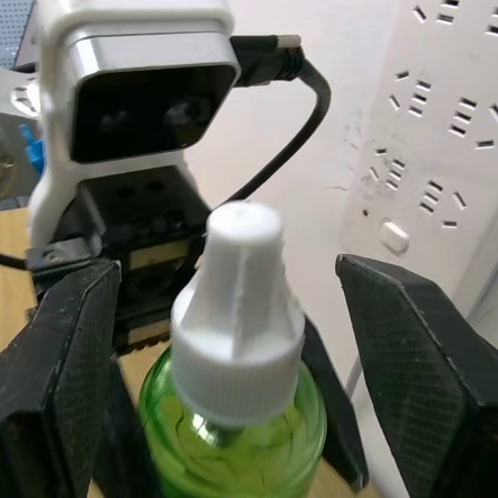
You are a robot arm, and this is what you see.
The white cap — how wide is it in reality in cm? A rough figure will do. Format: JSON
Answer:
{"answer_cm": 3}
The white cap — how long is it in cm? A rough figure will do. Format: JSON
Answer:
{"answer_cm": 4}
If I'm looking through this camera, how far away is the white cap in cm? A rough figure will do. Format: JSON
Answer:
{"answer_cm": 8}
Please report the distance between the lens and the green bottle. (in cm) A rough figure will do. Format: JSON
Answer:
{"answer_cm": 9}
